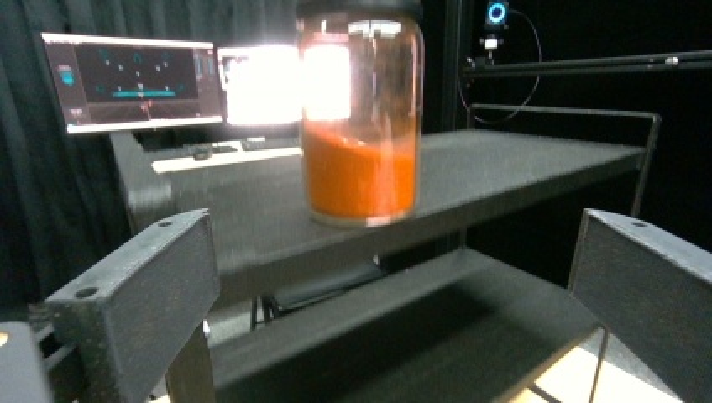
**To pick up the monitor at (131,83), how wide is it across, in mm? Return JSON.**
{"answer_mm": 395}

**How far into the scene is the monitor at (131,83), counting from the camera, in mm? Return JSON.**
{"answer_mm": 1673}

